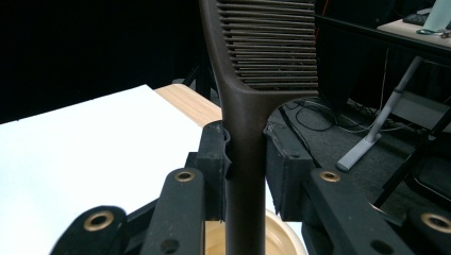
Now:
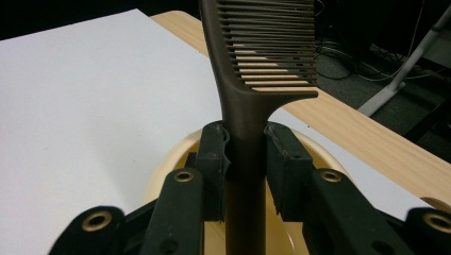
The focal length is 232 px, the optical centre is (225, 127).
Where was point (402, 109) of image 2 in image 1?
[381, 159]
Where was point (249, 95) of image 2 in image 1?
moved
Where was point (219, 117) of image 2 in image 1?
hidden
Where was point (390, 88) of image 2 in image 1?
[368, 140]
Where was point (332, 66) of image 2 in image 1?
[315, 118]
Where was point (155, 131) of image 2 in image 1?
hidden
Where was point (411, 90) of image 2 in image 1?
[387, 141]
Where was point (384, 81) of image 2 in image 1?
[362, 132]
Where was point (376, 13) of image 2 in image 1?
[347, 75]
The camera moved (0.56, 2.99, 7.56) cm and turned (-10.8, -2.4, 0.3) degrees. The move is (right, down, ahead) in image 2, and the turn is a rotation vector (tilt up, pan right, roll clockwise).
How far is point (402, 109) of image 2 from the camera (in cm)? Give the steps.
Match in image 1: (381, 159)
Lens distortion: small
With the camera's turn undone = (381, 159) rotated by (10.8, 2.4, -0.3) degrees = (394, 114)
Parallax in x = 394 - 402 = -8 px, too small to triangulate
Depth by eye ≈ 131.2 cm
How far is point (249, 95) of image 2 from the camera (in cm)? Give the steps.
Match in image 1: it moved, so can't triangulate
Depth by eye ≈ 9.2 cm
